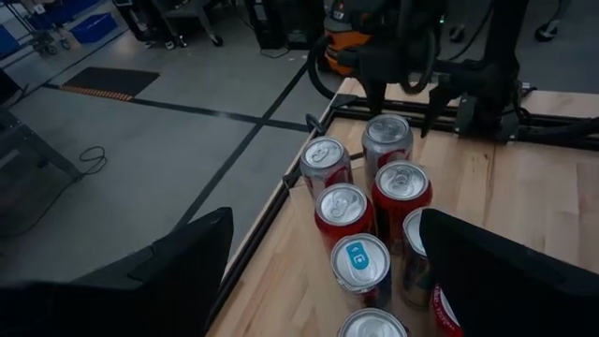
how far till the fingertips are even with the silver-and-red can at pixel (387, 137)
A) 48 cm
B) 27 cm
B
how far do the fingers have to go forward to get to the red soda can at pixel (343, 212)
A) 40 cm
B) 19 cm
B
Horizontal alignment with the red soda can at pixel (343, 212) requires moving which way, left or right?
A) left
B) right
B
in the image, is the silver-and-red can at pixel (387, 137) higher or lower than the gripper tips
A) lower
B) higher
B
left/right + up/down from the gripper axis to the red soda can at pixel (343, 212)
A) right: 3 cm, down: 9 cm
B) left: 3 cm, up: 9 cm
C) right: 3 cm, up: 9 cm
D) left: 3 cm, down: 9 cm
A
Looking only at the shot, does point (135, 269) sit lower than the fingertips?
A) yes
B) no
A
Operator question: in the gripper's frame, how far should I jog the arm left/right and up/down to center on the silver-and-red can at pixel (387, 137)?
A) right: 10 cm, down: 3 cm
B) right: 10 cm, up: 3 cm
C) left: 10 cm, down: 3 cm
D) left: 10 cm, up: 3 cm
A
